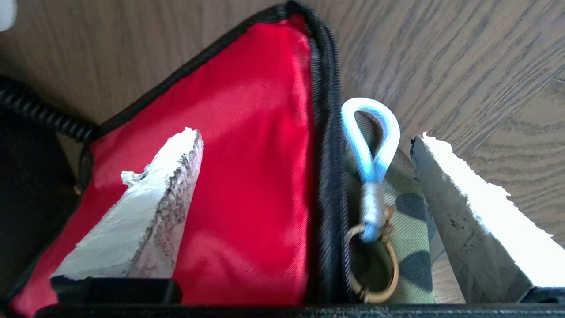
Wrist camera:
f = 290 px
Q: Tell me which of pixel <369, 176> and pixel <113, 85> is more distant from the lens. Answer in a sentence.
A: Ranking pixel <369, 176> and pixel <113, 85> by depth, the farther comes out as pixel <113, 85>.
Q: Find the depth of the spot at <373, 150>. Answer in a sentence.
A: The camera sees the spot at <373, 150> at a depth of 20.7 centimeters.
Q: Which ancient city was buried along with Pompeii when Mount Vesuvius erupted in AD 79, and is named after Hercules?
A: The city was Herculaneum.
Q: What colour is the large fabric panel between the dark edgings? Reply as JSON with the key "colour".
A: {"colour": "red"}
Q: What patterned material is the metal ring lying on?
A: Camouflage fabric
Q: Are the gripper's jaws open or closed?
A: Open
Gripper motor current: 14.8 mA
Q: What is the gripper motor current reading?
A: The gripper motor current is 14.8 mA.
